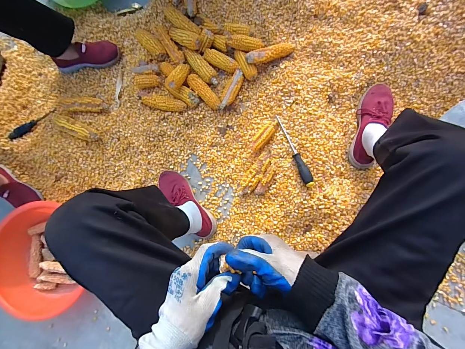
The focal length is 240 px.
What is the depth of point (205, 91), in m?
0.815
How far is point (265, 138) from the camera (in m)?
0.770
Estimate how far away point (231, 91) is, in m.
0.812
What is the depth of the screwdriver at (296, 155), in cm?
75.6
